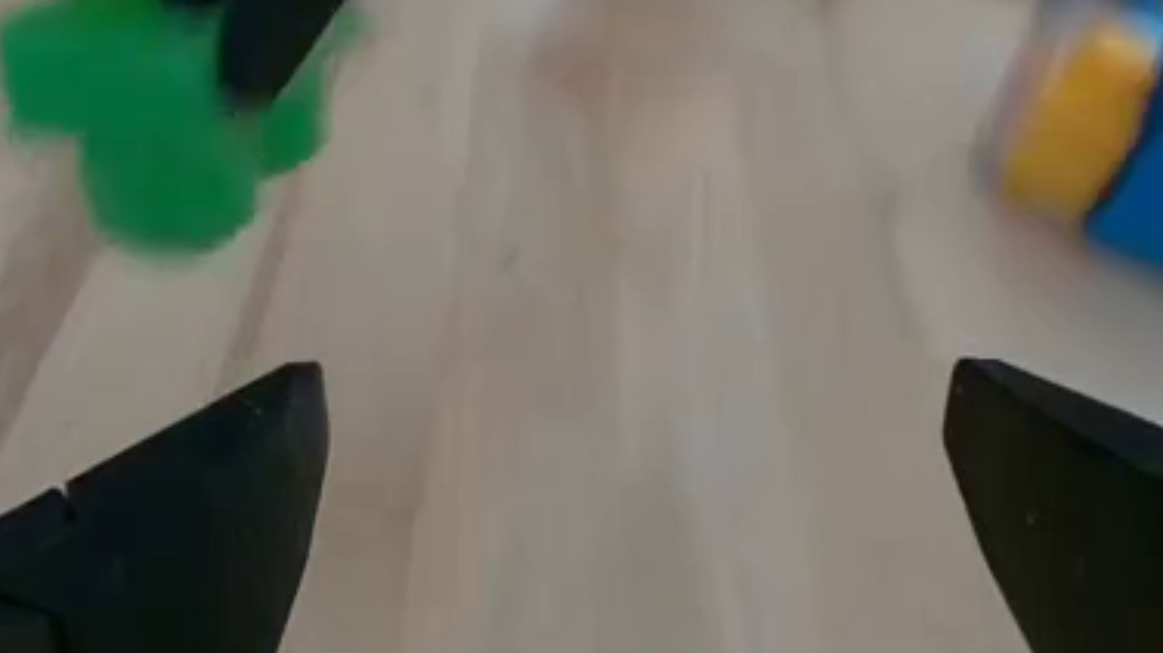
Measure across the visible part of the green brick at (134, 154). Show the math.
Real span ≈ 3.7 cm
Edge pixels: (105, 234), (188, 10)
Span in pixels = sqrt((188 - 105)^2 + (234 - 10)^2) = 239 px
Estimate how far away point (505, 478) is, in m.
0.235
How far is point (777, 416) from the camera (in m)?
0.262
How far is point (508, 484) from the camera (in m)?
0.233
